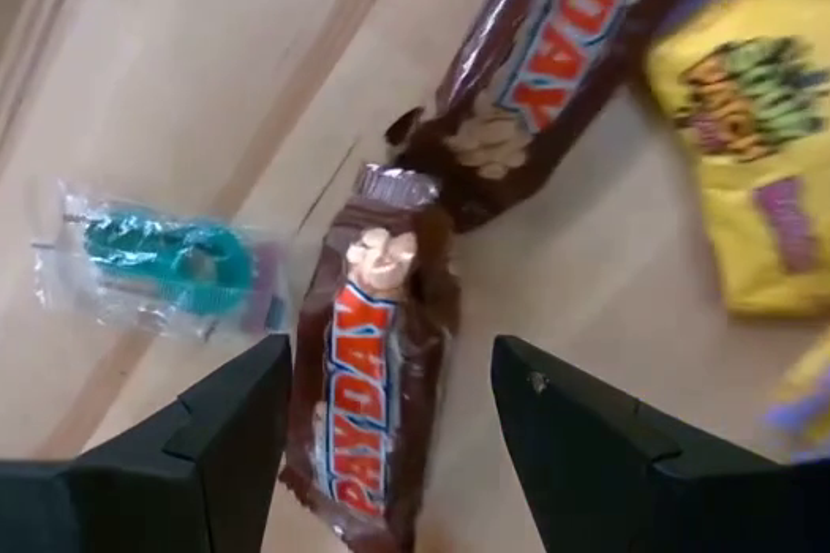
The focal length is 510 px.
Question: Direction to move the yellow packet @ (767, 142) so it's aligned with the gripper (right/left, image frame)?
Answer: left

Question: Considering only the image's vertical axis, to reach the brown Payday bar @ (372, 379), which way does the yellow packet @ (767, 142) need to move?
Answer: down

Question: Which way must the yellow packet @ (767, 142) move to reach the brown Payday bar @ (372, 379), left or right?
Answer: left

